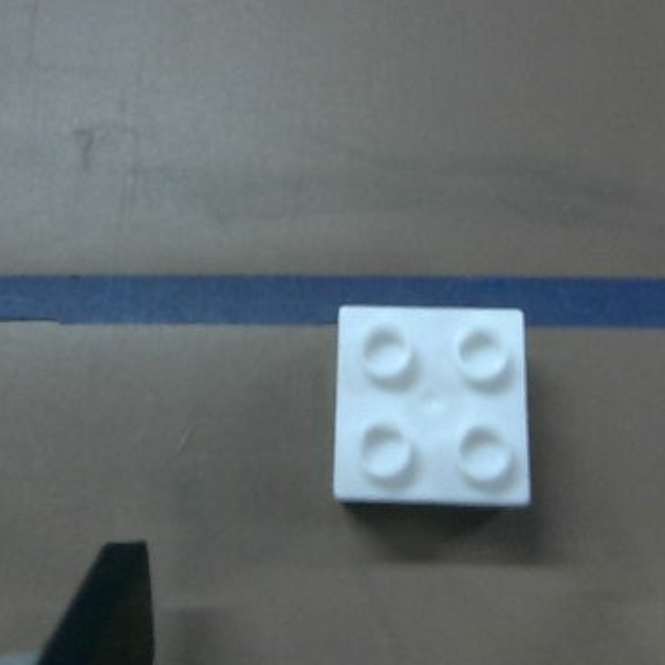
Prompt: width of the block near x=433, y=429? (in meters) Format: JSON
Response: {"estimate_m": 0.032}

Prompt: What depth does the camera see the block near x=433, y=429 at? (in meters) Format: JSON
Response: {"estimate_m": 0.144}

